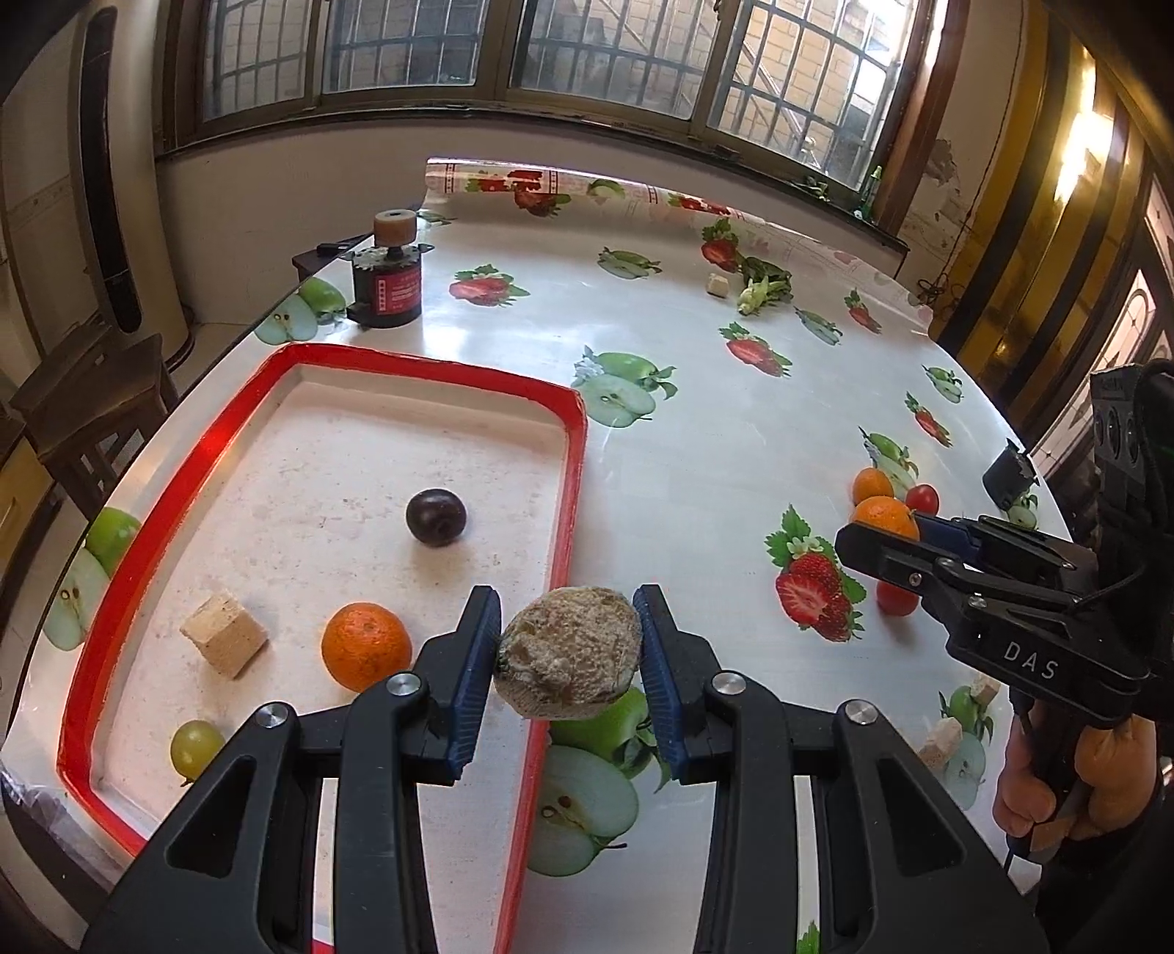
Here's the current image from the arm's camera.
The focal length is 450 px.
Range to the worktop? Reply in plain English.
The z-distance from the camera to the worktop is 29.1 cm.
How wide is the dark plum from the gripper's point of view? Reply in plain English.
In reality, the dark plum is 2.9 cm wide.
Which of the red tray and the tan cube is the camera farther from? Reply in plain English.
Of the two, the red tray and the tan cube, the farther is the red tray.
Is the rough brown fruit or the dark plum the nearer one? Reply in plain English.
For the rough brown fruit versus the dark plum, closer to the camera is the rough brown fruit.
